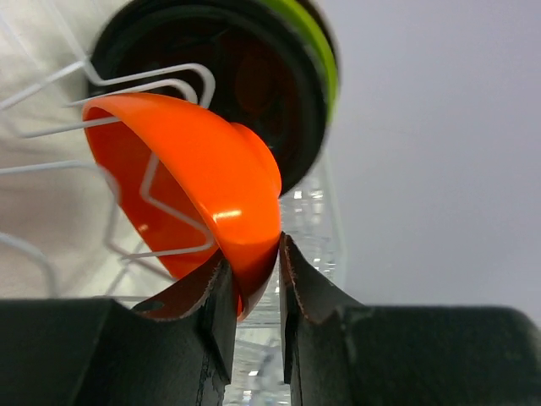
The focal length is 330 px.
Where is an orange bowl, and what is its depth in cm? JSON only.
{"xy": [216, 173], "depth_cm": 11.2}
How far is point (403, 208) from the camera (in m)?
0.50
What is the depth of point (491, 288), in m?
0.47
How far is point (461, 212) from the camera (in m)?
0.48
